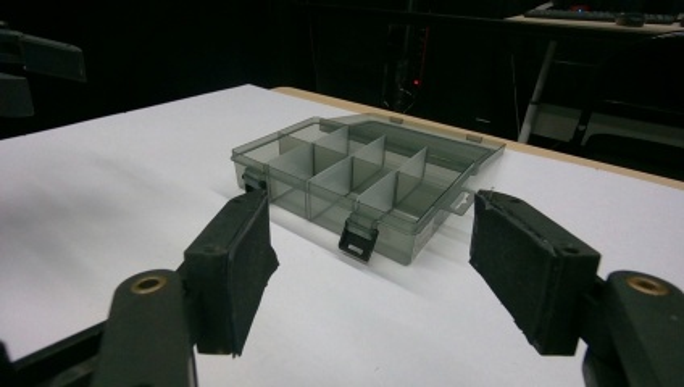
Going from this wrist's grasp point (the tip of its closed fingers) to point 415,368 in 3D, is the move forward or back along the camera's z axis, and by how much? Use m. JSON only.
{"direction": "forward", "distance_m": 0.083}

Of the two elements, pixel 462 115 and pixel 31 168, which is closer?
pixel 31 168

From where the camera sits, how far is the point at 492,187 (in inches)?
14.70

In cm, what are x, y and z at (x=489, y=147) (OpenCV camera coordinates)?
(18.8, -5.8, 44.5)

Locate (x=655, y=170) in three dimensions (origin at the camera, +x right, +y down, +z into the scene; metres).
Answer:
(0.815, -0.059, 0.902)

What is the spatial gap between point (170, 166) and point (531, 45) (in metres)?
1.78

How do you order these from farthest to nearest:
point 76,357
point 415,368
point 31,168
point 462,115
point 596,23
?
point 462,115 > point 596,23 > point 31,168 > point 415,368 > point 76,357

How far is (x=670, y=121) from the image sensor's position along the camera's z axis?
1.26 m

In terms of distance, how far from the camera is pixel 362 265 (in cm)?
26.5

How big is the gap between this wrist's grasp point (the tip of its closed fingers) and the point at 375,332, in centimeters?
12.9

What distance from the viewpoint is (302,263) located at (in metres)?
0.26

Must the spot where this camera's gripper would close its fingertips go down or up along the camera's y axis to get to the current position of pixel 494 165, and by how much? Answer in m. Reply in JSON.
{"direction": "up", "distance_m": 0.039}

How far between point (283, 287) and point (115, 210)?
187 mm

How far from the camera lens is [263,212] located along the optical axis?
0.304 feet

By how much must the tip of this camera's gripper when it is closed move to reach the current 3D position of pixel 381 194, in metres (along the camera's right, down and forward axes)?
(0.025, -0.005, 0.183)

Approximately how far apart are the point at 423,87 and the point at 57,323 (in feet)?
6.70

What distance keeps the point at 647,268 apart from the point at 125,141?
0.56 meters

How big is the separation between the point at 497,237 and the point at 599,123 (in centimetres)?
166.2

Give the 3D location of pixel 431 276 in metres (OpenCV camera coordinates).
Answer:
(0.066, 0.061, 0.256)

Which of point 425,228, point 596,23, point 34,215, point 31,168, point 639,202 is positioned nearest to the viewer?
point 425,228

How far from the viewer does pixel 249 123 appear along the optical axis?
1.678 feet

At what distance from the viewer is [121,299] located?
2.39 inches

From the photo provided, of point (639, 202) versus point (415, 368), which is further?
point (639, 202)

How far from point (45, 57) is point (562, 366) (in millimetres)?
396

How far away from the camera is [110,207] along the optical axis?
12.63 inches

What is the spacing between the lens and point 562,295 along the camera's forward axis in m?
0.07

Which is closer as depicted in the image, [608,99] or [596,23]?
[608,99]
